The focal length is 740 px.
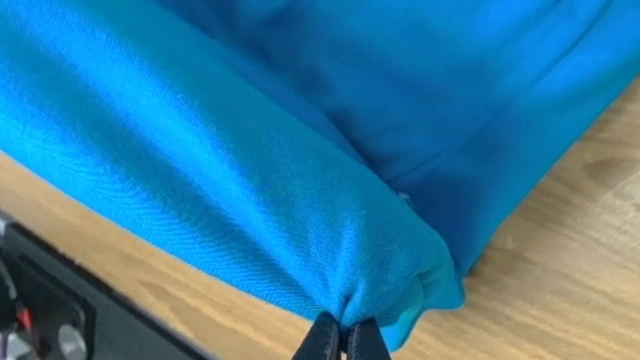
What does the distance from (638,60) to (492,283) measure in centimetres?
10.9

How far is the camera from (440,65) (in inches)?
10.64

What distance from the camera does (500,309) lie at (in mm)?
299

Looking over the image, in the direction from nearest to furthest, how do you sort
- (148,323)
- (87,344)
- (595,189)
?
(595,189) → (148,323) → (87,344)

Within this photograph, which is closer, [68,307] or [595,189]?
[595,189]

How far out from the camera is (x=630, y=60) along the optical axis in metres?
0.232

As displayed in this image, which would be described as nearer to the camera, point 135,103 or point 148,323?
point 135,103

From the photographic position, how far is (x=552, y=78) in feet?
0.812

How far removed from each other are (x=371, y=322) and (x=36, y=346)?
0.486 metres

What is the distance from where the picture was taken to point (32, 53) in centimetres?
17.2

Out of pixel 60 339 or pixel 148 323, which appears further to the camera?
pixel 60 339

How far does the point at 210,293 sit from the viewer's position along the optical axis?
1.380 feet

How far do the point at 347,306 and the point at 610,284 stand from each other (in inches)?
6.54

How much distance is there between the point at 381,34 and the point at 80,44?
0.461ft

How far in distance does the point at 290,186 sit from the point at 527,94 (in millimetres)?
134

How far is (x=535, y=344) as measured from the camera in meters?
0.292

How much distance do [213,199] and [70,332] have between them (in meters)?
0.409

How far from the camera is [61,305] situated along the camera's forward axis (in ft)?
1.707

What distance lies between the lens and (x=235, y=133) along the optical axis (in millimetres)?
156

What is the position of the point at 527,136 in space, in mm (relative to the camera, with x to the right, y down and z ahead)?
(72, -15, 254)

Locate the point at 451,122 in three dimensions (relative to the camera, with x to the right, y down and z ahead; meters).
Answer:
(0.048, -0.020, 0.265)

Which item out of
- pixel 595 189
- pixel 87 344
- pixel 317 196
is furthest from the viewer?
pixel 87 344

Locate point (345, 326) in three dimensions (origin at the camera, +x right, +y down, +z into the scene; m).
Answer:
(0.005, 0.027, 0.134)
